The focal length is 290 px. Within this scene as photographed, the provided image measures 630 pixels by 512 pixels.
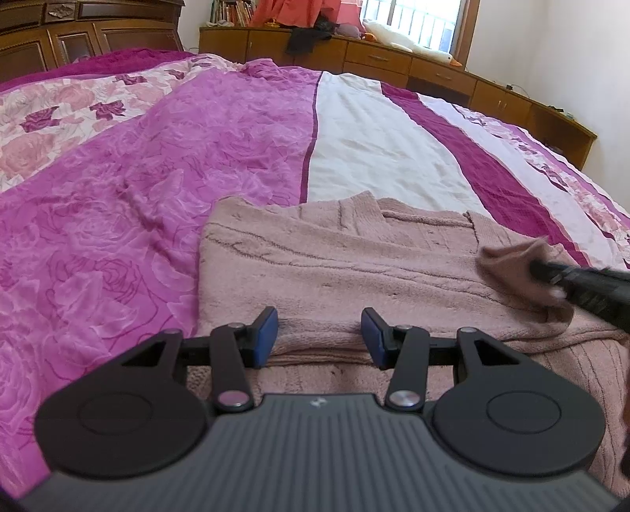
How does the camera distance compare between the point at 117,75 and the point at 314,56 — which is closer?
the point at 117,75

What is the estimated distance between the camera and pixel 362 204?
0.326m

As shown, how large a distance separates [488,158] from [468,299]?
561 mm

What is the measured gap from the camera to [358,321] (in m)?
0.170

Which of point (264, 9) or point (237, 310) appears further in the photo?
point (264, 9)

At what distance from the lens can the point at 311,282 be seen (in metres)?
0.206

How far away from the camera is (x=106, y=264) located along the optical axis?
0.189 metres

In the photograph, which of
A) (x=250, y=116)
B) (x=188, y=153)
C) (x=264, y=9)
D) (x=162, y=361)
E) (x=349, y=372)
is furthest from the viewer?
(x=264, y=9)

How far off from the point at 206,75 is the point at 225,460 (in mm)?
926

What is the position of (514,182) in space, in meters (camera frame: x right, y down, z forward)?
(0.418, -0.129, 0.519)

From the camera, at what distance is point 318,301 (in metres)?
0.191

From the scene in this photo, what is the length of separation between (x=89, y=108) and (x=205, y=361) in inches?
24.48

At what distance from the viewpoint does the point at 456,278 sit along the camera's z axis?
0.235 meters

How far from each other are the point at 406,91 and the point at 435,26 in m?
1.945

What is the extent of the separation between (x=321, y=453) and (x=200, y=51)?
2561mm

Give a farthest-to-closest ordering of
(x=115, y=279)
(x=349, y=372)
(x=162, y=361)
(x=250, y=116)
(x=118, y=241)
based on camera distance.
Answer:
(x=250, y=116) → (x=118, y=241) → (x=115, y=279) → (x=349, y=372) → (x=162, y=361)

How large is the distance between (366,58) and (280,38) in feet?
2.224

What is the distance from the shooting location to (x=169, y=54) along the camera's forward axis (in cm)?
96.5

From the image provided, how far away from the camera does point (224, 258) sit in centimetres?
20.4

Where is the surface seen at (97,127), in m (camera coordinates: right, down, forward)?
(-0.408, -0.212, 0.390)

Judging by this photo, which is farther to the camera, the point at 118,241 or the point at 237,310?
the point at 118,241

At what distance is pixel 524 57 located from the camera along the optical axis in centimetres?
200.0

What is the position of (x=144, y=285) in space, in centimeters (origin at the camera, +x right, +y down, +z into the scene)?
(-12.6, 3.1, 18.2)
